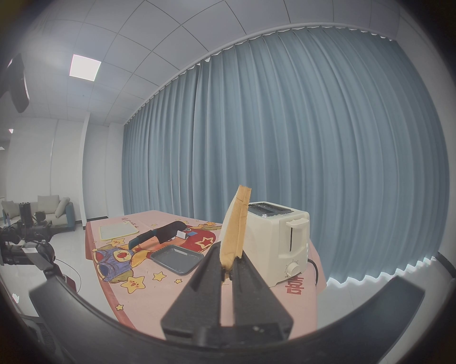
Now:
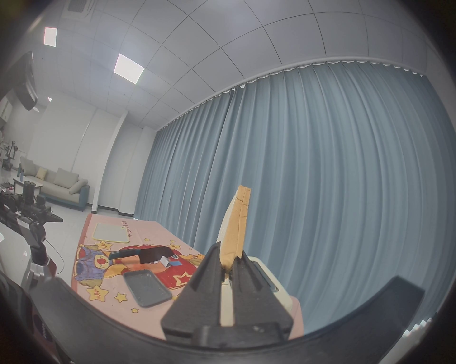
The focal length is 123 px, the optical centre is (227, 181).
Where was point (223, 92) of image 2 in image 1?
[188, 68]
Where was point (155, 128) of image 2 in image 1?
[121, 122]
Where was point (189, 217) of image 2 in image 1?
[182, 199]
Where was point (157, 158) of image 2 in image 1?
[131, 153]
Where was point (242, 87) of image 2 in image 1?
[207, 60]
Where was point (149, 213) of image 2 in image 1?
[140, 208]
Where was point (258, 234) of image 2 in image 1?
[252, 195]
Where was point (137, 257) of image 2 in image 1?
[154, 238]
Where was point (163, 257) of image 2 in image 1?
[179, 231]
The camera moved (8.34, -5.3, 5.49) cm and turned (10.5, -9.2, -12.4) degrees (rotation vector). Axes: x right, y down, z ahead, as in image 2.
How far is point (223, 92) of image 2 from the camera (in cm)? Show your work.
Match in image 1: (188, 68)
Lens distortion: too large to triangulate
Estimated depth: about 184.5 cm
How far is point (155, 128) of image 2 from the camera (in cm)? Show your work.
Match in image 1: (121, 122)
Lens distortion: too large to triangulate
Estimated depth: about 350.6 cm
